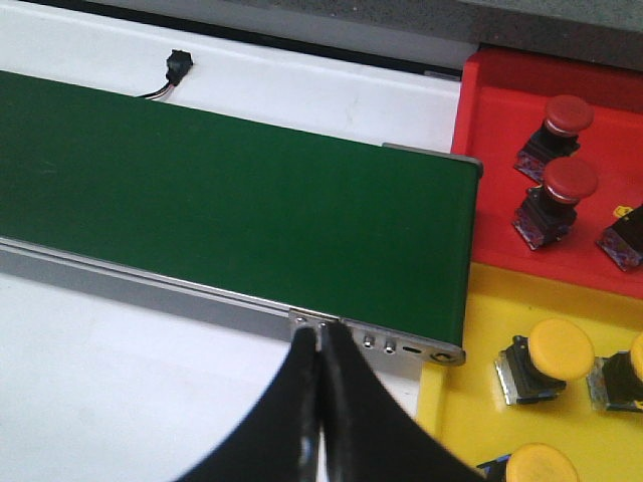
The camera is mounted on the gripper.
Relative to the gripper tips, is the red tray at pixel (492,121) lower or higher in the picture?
Higher.
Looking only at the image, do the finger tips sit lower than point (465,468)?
No.
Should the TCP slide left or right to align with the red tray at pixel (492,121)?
Right.
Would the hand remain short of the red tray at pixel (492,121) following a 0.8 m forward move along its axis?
No
